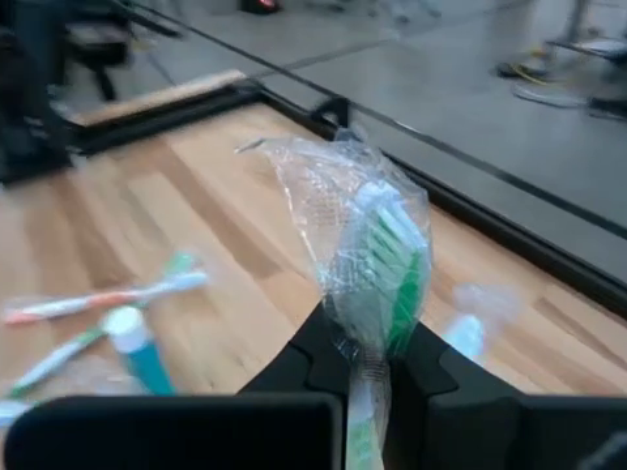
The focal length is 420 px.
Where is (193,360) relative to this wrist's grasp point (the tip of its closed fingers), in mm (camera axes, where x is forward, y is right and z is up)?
(235, -108, -84)

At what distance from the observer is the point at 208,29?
168.47 inches

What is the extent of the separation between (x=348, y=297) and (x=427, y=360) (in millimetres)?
18

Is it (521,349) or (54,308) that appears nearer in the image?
(521,349)

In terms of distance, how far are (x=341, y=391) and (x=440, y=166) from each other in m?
2.24

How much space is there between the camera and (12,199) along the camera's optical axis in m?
0.54

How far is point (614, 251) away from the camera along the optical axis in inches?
63.38

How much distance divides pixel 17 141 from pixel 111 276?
28.6 centimetres

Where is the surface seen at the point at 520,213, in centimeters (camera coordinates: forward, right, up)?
(184.0, 90.5, 9.4)

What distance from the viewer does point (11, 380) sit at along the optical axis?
337mm

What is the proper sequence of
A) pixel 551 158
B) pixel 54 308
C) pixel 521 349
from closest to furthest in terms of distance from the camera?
pixel 521 349 → pixel 54 308 → pixel 551 158

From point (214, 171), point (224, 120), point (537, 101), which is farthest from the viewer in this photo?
point (537, 101)

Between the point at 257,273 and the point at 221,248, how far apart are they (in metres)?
0.06

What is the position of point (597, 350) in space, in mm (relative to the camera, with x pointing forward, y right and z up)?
(333, 226, -92)

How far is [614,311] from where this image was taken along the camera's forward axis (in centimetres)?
36.0

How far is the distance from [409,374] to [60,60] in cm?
29.2

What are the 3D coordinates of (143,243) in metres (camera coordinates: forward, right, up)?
(0.463, -0.186, -0.009)

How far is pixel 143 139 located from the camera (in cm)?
65.4

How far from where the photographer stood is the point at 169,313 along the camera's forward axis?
1.259 ft

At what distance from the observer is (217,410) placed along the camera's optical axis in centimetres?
3.5

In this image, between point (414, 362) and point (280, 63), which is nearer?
point (414, 362)

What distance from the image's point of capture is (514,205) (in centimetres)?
188.6

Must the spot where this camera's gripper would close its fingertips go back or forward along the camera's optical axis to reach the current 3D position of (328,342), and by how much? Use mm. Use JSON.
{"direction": "back", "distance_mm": 34}

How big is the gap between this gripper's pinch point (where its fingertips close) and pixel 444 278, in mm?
314

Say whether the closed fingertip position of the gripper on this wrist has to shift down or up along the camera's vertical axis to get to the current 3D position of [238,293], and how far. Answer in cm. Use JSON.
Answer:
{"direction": "down", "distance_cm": 3.6}

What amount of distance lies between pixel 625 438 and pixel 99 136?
0.71 m

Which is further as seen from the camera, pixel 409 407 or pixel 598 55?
pixel 598 55
